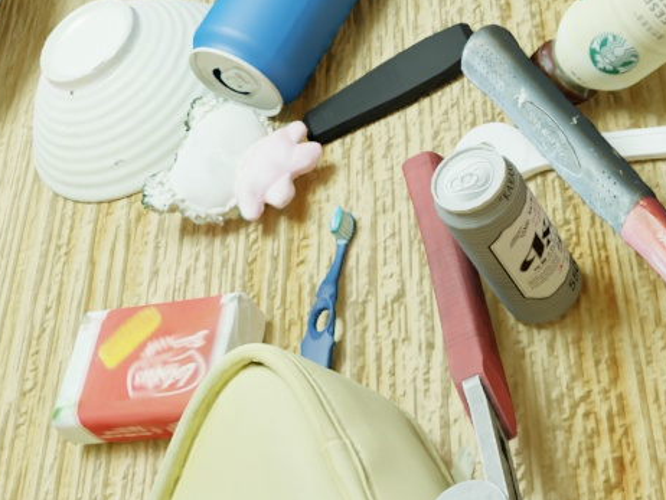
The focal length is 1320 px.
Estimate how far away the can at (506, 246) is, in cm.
65.5
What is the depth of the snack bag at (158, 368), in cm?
75.0
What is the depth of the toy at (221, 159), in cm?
82.5
